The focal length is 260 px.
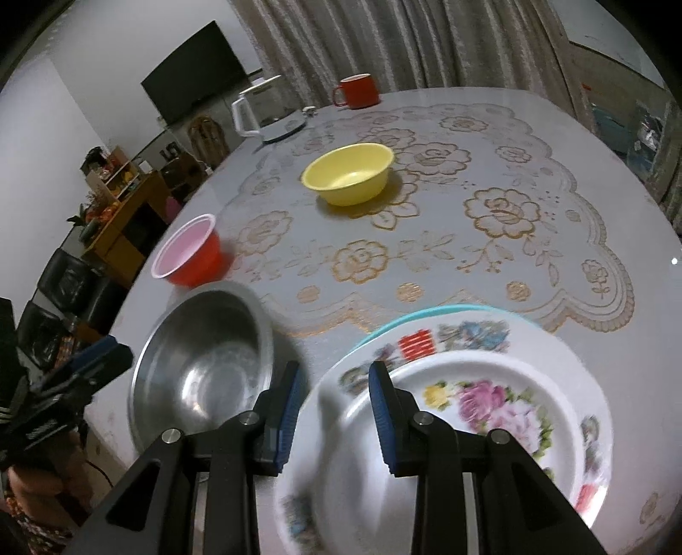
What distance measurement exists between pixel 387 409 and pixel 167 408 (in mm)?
232

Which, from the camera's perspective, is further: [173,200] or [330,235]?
[173,200]

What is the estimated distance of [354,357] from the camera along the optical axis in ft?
0.502

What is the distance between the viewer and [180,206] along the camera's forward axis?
7.482ft

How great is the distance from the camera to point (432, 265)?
0.220 metres

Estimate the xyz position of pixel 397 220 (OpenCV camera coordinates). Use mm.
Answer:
(67, -83, 266)

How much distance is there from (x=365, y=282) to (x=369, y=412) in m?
0.123

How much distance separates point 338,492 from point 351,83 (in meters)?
0.748

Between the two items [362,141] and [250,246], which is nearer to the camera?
[250,246]

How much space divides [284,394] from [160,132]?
9.863ft

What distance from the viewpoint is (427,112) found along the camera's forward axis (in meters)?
0.427

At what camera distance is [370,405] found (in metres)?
0.139

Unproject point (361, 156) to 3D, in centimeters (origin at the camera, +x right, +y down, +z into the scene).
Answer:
(3.6, -19.5, 32.2)

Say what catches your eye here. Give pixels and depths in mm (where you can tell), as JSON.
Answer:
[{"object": "flowered plate", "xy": [490, 410], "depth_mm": 126}, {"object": "glossy grey worktop", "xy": [554, 120]}, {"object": "teal plate", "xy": [426, 314]}, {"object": "lace-patterned floral mat", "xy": [490, 214]}, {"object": "yellow bowl", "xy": [348, 173], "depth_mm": 340}]

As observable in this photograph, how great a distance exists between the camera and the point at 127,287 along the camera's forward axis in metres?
2.063

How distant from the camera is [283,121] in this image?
541mm

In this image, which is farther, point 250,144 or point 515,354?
point 250,144

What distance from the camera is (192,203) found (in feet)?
1.788
